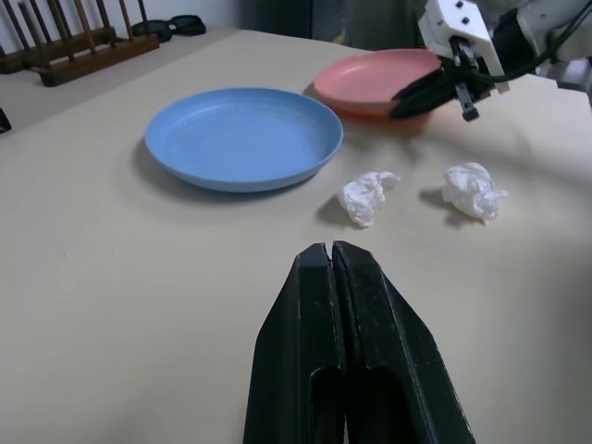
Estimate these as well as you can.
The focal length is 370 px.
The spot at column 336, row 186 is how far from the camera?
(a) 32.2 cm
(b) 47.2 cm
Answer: (a) 32.2 cm
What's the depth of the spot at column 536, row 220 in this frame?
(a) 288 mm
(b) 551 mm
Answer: (a) 288 mm
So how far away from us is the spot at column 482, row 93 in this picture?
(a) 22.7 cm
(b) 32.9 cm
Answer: (b) 32.9 cm
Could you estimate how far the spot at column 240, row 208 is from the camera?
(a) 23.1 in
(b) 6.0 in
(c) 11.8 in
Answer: (c) 11.8 in
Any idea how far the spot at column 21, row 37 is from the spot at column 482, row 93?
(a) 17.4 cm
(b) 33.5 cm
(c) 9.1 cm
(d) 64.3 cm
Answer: (d) 64.3 cm
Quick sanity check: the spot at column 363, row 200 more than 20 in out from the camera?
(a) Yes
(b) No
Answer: (b) No
